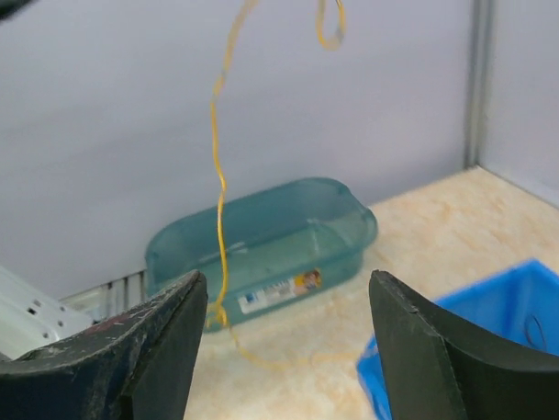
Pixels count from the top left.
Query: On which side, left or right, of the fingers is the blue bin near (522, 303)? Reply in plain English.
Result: The blue bin near (522, 303) is positioned to the gripper's right.
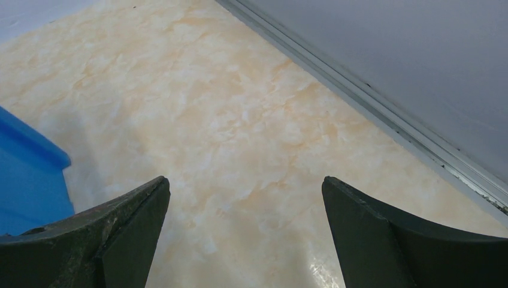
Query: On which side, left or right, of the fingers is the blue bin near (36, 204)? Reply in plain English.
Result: The blue bin near (36, 204) is positioned to the gripper's left.
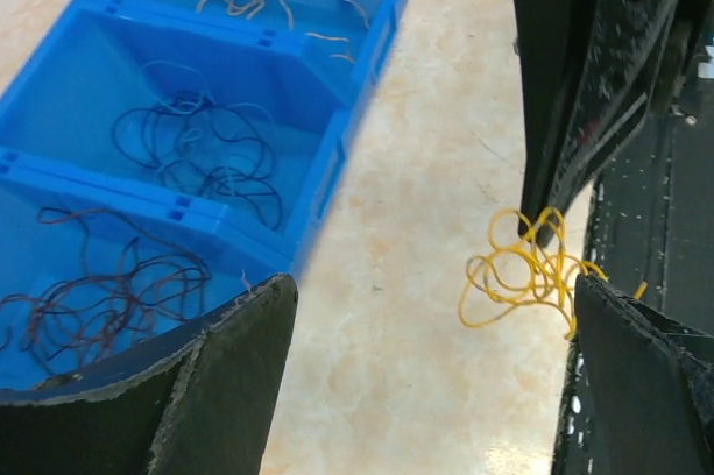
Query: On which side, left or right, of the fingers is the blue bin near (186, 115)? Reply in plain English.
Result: The blue bin near (186, 115) is positioned to the gripper's left.
